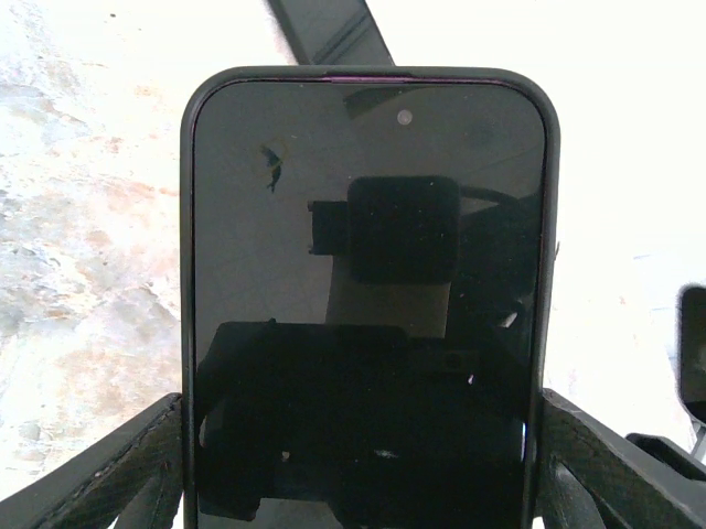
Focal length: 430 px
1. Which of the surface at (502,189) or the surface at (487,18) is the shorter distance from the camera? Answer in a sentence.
The surface at (502,189) is closest.
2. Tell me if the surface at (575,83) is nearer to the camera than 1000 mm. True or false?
true
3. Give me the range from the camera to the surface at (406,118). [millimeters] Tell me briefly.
Estimated at 83 mm.
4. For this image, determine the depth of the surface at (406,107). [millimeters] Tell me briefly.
About 83 mm.
